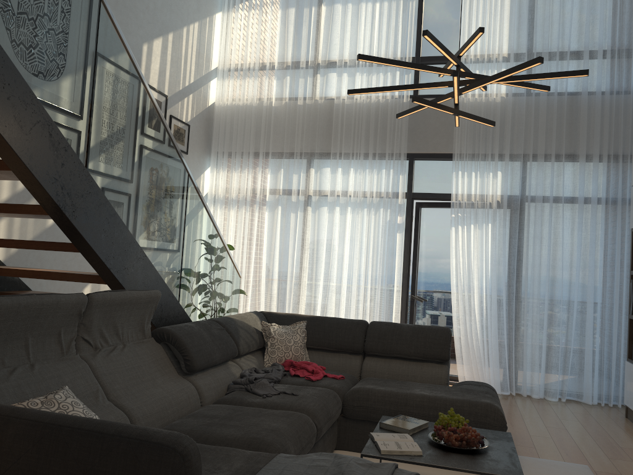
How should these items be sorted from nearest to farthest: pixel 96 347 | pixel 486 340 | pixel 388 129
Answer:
pixel 96 347, pixel 486 340, pixel 388 129

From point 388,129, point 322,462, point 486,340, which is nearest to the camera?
point 322,462

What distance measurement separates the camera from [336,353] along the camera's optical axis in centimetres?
430

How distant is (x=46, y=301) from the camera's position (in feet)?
7.45

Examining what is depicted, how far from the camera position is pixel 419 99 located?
262 cm

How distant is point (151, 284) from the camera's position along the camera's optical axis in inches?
130

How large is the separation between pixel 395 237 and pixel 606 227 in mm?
2087

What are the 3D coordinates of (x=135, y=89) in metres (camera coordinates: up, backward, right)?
(0.84, -3.14, -1.04)

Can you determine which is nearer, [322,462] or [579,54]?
[322,462]

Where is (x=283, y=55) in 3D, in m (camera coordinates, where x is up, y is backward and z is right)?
(2.09, -6.31, -0.38)

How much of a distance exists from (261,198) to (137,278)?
3199 millimetres

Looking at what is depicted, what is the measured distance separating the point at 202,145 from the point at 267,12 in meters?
1.79

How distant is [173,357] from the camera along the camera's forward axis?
3.14m

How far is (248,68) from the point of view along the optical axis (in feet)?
21.3

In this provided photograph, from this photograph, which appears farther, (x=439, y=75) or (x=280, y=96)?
(x=280, y=96)

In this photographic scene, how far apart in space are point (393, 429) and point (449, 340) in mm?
1431

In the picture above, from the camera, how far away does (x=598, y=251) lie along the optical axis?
5.37 meters

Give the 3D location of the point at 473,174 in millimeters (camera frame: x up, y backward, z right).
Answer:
(664, -5799, 1664)

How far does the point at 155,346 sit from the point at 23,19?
1.74m

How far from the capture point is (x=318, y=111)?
6.31m

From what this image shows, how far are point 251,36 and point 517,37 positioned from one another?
3003mm

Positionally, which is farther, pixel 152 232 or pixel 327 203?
pixel 327 203

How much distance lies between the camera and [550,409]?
198 inches
